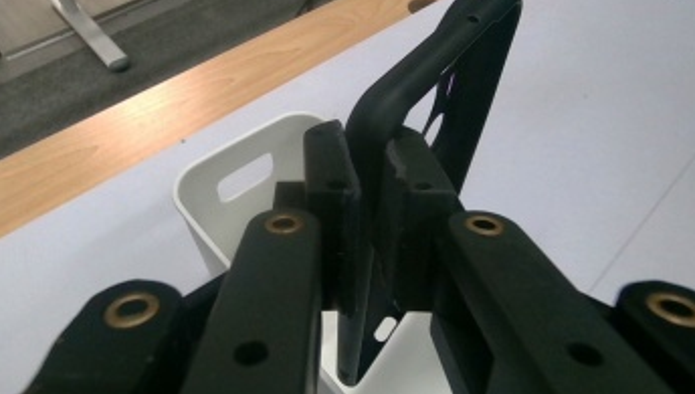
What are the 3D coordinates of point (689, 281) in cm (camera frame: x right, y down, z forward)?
(24.1, 6.0, 31.7)

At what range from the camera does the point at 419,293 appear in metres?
0.09

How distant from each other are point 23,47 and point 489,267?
183.3 centimetres

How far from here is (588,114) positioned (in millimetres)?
415

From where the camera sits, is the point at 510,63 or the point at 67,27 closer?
the point at 510,63

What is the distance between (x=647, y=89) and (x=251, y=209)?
409mm

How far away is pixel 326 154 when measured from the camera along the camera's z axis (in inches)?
3.87

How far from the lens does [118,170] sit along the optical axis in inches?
14.22

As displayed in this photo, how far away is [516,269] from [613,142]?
391 mm

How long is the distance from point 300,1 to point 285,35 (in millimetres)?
1352

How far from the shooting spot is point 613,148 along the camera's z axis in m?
0.39

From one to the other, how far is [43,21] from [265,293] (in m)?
1.92

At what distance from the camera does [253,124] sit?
0.38m

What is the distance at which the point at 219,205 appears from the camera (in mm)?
256

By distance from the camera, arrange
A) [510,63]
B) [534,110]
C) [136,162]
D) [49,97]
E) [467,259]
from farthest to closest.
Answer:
1. [49,97]
2. [510,63]
3. [534,110]
4. [136,162]
5. [467,259]

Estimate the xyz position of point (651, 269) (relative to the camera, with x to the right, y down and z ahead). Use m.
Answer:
(0.217, 0.052, 0.321)

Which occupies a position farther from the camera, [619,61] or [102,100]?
[102,100]

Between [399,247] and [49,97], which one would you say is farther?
[49,97]

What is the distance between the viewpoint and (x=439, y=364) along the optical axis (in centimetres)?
26.4

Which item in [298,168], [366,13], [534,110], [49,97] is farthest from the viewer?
[49,97]

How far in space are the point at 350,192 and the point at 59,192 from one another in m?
0.35

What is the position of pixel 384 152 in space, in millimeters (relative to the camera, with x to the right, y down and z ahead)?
(9, -10, 104)

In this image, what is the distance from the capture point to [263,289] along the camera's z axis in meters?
0.06
